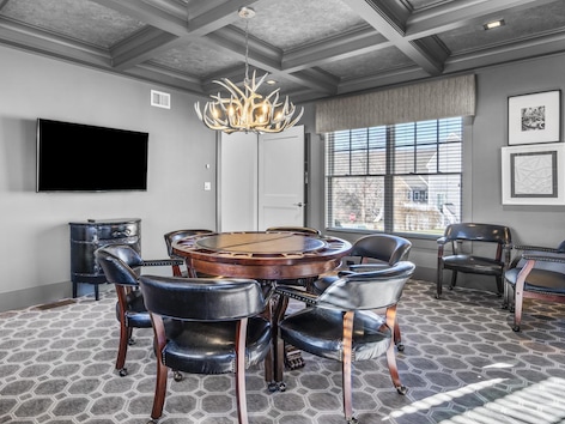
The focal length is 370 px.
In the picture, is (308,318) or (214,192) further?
(214,192)

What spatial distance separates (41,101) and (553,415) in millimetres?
5180

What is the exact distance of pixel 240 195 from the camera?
6573mm

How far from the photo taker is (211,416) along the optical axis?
2153 millimetres

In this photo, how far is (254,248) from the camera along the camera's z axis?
2747mm

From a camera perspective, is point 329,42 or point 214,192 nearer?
point 329,42

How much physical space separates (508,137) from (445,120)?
2.51ft

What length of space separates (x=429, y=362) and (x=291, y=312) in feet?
4.71

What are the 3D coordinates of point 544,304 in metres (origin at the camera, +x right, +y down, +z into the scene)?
(2.85, 1.01, 4.44)

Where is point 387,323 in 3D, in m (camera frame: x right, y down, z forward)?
(0.62, 0.68, 2.36)

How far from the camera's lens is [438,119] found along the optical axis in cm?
516

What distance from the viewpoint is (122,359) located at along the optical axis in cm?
257

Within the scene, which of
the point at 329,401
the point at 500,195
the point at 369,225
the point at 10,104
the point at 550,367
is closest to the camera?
the point at 329,401

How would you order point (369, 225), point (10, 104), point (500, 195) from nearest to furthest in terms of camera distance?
point (10, 104) → point (500, 195) → point (369, 225)

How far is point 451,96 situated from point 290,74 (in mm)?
2107

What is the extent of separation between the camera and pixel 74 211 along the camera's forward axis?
4.33 m

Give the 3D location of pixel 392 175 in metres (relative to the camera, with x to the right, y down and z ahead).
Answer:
(1.59, -0.55, 5.65)

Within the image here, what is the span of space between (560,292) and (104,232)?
4.50m

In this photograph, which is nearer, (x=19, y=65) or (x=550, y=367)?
(x=550, y=367)

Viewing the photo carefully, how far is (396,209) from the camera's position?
565 centimetres

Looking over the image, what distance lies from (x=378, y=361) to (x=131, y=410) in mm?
1793

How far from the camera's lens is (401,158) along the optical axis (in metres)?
5.58

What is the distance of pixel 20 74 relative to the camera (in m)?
3.77
